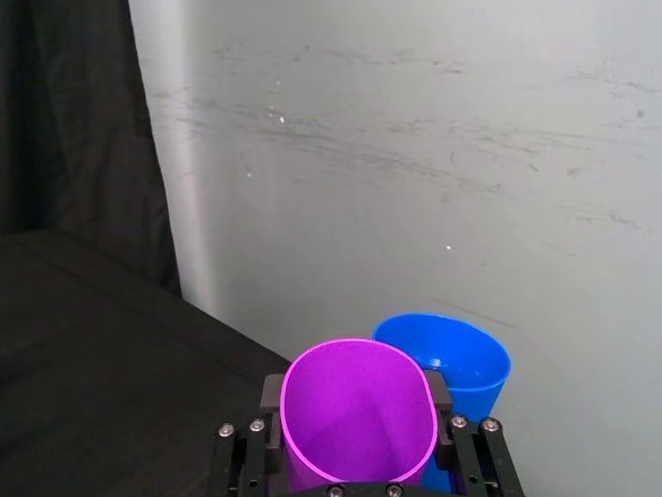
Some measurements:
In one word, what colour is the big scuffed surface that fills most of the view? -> Grey
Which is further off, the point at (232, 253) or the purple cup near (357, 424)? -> the point at (232, 253)
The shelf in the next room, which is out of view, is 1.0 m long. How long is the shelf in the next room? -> The shelf in the next room is 1.0 m long.
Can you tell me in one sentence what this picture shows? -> A black gripper holds a purple cup in front of a blue cup, with a scuffed grey surface and dark fabric around them.
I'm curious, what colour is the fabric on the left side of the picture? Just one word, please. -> Black
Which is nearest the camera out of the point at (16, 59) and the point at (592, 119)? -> the point at (592, 119)
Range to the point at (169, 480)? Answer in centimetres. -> 33.5 cm
